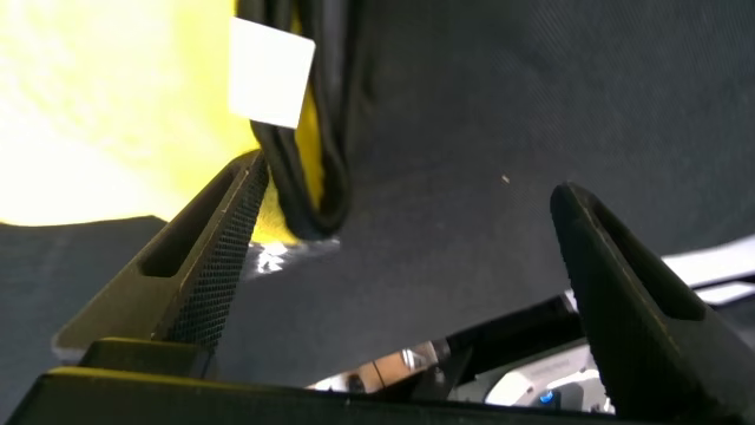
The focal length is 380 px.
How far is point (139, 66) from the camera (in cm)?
13.1
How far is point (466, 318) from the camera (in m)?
0.28
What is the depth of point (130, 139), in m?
0.14
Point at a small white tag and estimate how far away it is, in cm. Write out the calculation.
Position in the image: (271, 53)
Opposite edges: (253, 120), (273, 30)
Span in the image = sqrt((273 - 253)^2 + (120 - 30)^2) = 92 px
Physical span: about 3.3 cm
Distance from the camera = focal length * physical span / span in the image = 380 * 3.3 / 92 = 13.6 cm
